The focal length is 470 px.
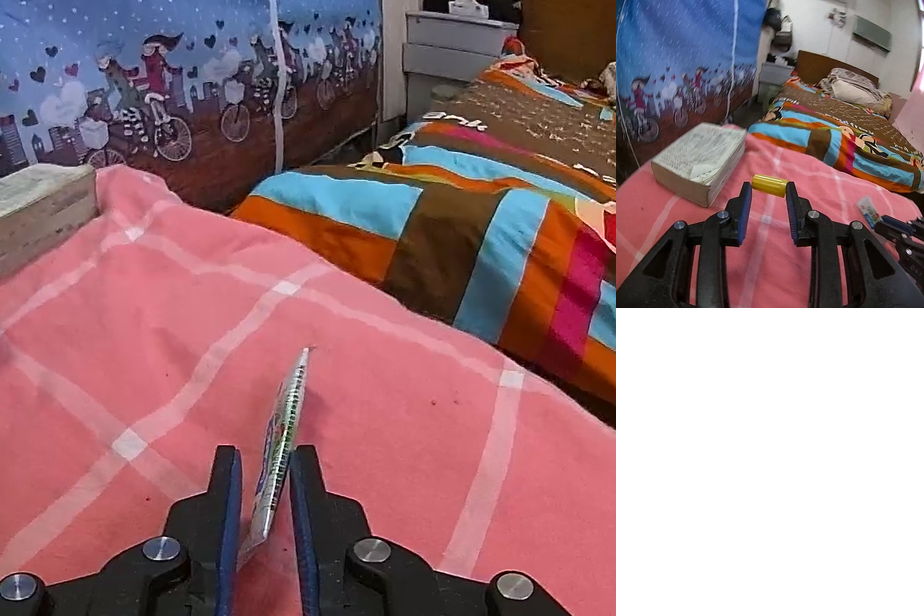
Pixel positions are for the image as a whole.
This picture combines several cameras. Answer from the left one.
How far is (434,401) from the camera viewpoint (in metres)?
0.15

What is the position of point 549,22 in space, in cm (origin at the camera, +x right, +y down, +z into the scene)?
(109.8, -126.1, 158.1)

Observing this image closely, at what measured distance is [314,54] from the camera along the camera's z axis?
1.12 metres

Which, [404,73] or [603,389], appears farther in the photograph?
[404,73]

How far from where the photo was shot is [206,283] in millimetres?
211

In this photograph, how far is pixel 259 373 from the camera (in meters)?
0.17

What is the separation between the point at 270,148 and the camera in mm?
1106

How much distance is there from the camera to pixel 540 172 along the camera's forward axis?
60.6 centimetres

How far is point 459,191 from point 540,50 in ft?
6.07

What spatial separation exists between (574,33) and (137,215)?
2142mm

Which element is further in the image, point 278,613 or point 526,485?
point 526,485

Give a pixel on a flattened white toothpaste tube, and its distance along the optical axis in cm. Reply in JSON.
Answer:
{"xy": [284, 430], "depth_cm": 12.8}

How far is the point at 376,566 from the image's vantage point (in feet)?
0.23

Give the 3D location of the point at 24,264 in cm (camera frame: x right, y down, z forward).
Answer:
(-15.9, -2.7, 23.0)

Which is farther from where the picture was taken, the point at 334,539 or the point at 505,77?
the point at 505,77

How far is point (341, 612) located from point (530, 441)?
104mm

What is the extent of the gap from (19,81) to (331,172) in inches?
19.80

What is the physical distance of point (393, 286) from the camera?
418 mm
